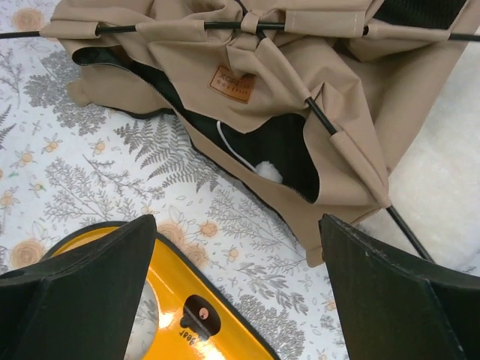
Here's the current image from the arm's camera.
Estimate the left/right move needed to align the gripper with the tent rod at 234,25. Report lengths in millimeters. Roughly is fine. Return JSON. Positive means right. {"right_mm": -5}
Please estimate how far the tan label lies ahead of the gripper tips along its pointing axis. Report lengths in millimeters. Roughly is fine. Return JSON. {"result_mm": 215}
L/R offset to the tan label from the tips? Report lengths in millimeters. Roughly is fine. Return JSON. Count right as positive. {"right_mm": -5}
